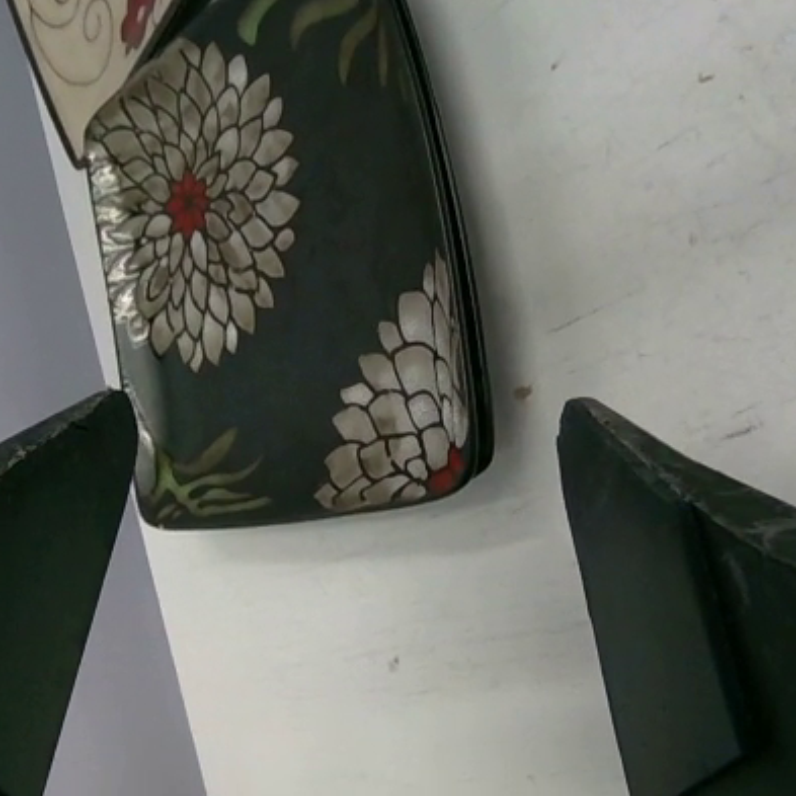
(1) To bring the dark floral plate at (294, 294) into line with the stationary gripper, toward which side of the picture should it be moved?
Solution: right
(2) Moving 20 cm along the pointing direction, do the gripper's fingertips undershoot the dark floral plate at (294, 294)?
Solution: nope
